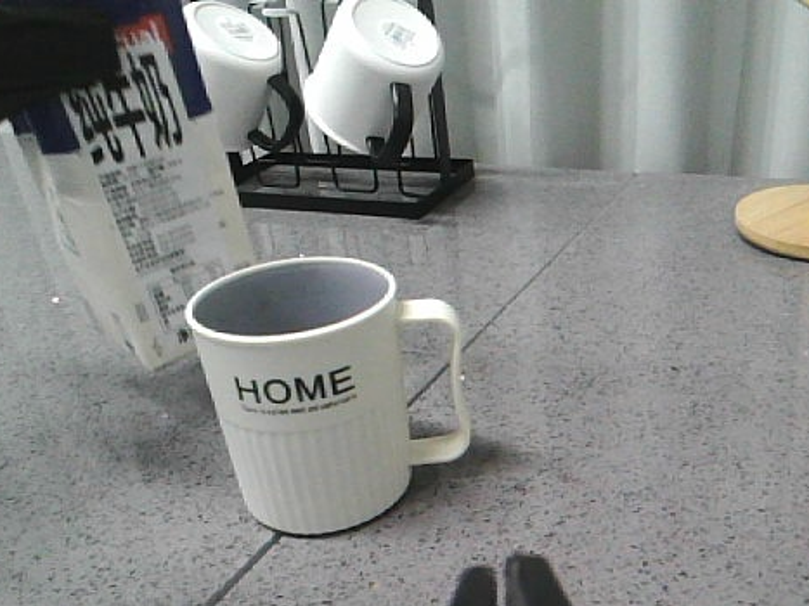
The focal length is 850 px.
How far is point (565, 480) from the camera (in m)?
0.386
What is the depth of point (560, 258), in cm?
61.7
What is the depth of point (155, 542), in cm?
36.5
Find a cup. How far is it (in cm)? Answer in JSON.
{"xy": [297, 336], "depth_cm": 31.3}
